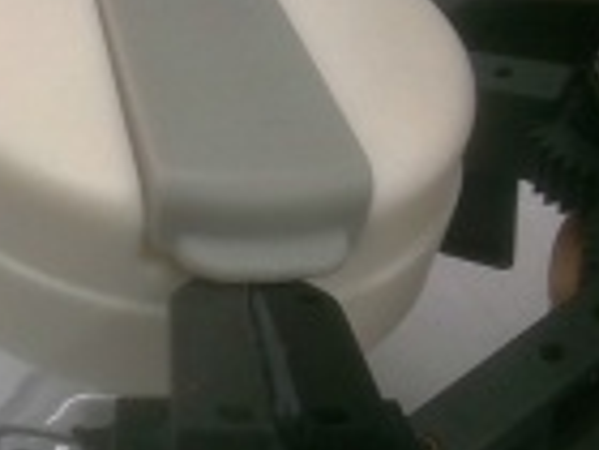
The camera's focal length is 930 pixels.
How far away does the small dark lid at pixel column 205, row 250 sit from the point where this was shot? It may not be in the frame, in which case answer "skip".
skip

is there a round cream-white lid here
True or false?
True

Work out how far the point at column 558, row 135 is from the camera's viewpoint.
Around 16.2 cm

